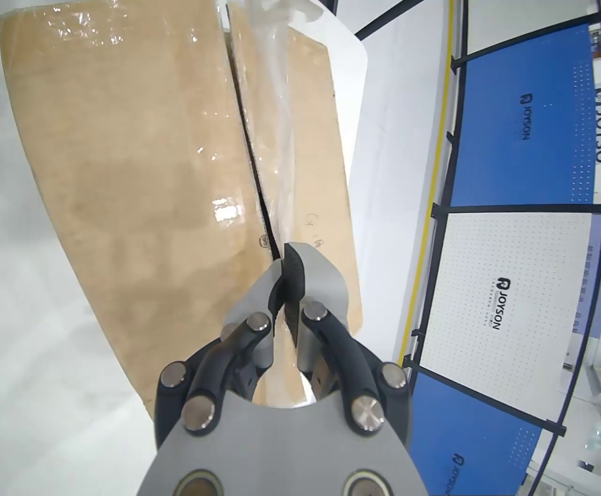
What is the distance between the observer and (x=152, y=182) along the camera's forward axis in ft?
0.49

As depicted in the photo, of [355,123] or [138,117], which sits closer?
[138,117]

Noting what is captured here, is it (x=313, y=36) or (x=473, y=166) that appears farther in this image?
(x=473, y=166)

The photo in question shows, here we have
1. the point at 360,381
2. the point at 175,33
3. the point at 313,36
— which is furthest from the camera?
the point at 313,36

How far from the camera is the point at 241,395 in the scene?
0.07 m

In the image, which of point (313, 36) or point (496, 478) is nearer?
point (313, 36)

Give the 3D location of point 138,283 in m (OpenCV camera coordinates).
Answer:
(-0.103, 0.021, 0.153)

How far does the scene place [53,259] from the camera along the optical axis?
239mm

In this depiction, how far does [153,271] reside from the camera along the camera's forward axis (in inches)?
6.15

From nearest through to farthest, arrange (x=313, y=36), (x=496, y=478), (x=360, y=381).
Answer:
(x=360, y=381) < (x=313, y=36) < (x=496, y=478)

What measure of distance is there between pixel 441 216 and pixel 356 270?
198.2 cm

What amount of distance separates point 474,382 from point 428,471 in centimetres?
90.5

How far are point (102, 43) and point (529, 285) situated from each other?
86.36 inches

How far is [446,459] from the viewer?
174.1cm

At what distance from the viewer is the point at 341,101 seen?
0.44m

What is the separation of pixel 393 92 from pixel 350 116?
50.34 inches

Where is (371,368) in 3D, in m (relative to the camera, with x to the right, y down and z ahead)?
(0.025, 0.037, 0.071)

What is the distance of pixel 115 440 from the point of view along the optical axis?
0.29 meters

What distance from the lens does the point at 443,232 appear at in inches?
71.79

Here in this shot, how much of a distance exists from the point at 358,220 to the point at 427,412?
1865 mm

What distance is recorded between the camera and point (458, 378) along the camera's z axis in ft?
5.73

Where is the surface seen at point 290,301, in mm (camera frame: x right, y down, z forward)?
(0, 23, 102)

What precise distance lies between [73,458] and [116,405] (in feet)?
0.27
